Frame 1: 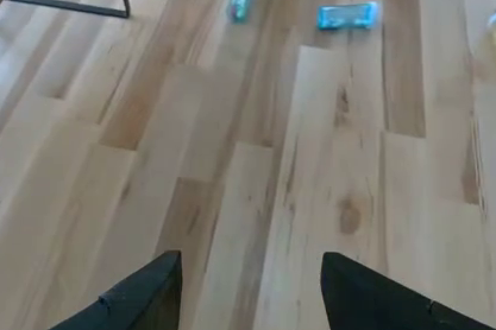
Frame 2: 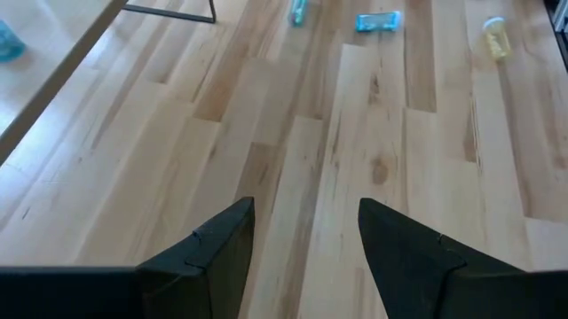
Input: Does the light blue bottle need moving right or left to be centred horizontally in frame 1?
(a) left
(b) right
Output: a
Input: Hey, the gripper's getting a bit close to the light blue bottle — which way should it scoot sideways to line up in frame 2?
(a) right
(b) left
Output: a
